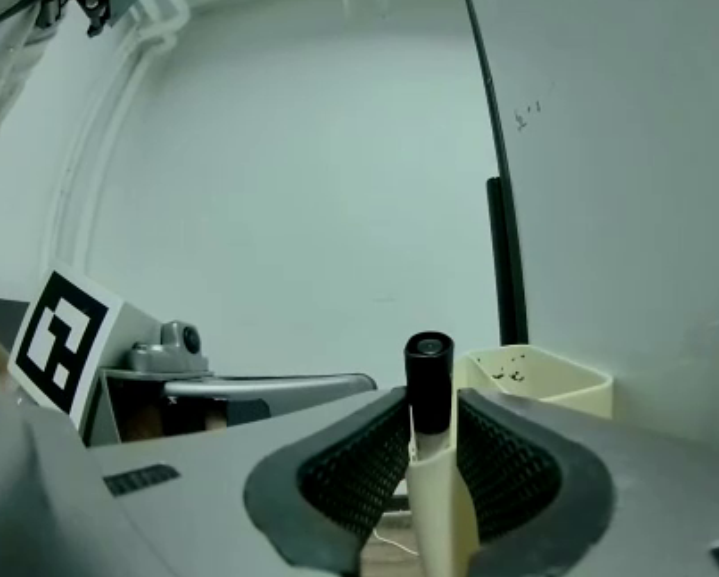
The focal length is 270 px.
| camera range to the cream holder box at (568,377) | 5.3 inches. |
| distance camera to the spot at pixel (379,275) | 53.2 inches. |
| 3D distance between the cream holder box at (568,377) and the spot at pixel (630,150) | 5.3 inches. |
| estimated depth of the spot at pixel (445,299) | 51.2 inches. |
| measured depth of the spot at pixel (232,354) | 57.0 inches. |
